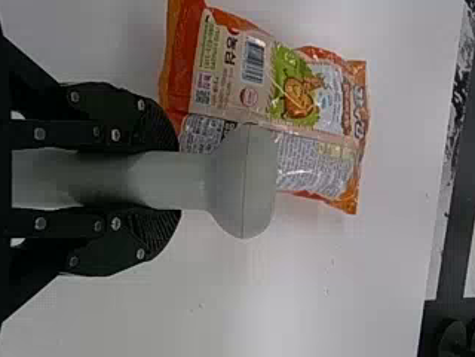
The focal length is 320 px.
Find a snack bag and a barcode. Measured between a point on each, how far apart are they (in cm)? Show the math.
Snack bag: pixel (238, 79), depth ≈ 24.9 cm
Barcode: pixel (256, 49), depth ≈ 25.8 cm
Difference across the image ≈ 2.9 cm
Depth difference = 25.8 - 24.9 = 0.9 cm
Total distance = √(difference across the image² + depth difference²) = √(2.9² + 0.9²) = 3.0 cm
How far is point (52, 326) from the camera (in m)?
0.25
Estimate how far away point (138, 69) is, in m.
0.27
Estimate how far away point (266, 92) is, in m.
0.26
